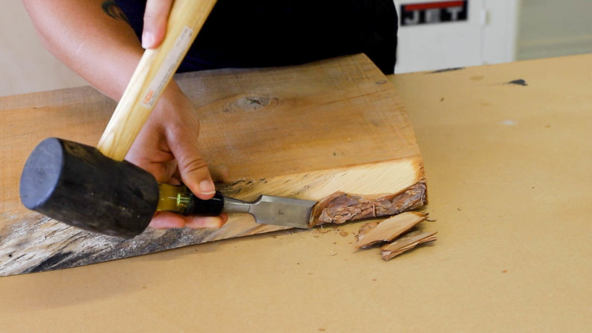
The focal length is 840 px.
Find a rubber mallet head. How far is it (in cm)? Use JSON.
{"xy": [88, 188], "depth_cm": 68.0}
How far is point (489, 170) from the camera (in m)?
0.892
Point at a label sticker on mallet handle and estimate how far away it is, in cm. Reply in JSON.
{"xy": [167, 68], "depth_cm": 71.3}
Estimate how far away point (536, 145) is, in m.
0.933
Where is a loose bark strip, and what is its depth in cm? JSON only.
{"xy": [367, 206], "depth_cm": 84.3}
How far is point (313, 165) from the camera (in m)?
0.831
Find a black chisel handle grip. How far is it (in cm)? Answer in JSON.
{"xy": [205, 206], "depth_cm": 78.6}
